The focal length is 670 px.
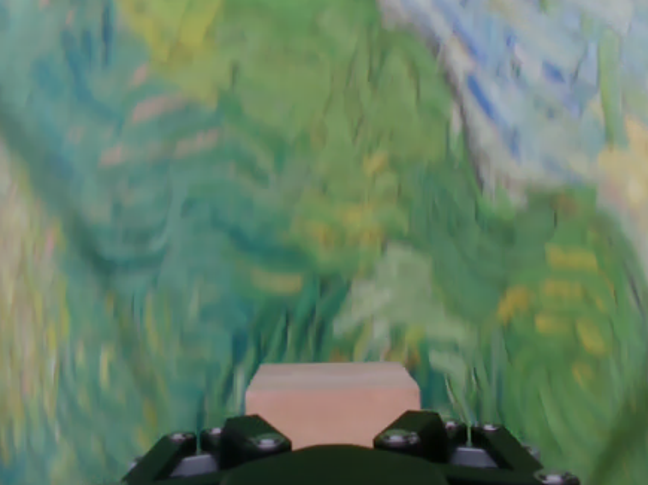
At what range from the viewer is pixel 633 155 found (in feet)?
1.121

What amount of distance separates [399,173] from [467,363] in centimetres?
10.4

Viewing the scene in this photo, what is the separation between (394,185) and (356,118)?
0.039 meters

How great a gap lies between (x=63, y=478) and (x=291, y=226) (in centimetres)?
17.2

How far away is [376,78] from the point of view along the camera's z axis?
342 mm

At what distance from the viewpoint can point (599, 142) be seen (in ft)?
1.120

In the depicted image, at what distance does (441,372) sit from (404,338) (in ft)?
0.085

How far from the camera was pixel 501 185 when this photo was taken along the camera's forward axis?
0.343 metres

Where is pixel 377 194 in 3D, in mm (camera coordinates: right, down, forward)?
(28, -25, 344)

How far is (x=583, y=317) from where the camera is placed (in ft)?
1.125

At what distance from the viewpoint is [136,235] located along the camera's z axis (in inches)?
13.59

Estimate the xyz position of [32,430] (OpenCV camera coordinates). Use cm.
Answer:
(-14.8, 9.5, 34.8)

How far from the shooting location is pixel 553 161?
0.342 m

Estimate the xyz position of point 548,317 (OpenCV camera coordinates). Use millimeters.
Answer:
(116, 39, 344)

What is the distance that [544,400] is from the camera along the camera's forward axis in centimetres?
34.4

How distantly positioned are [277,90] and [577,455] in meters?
0.241

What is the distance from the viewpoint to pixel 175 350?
1.138ft

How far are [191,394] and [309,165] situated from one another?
0.132 m
